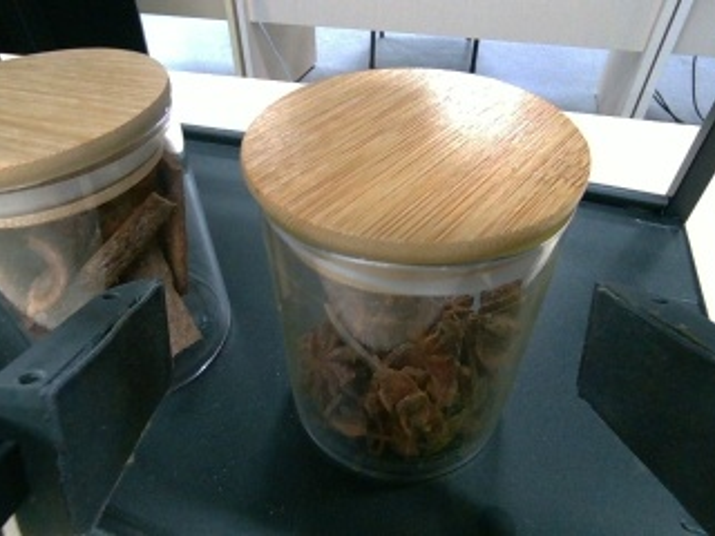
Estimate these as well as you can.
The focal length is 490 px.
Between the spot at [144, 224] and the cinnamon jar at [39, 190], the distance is 2.8 centimetres.
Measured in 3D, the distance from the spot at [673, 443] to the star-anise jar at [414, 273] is 5.0 centimetres.
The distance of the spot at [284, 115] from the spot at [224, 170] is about 15.5 centimetres.
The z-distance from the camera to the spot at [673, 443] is 8.1 centimetres.
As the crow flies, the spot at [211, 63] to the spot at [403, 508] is 232.7 centimetres.
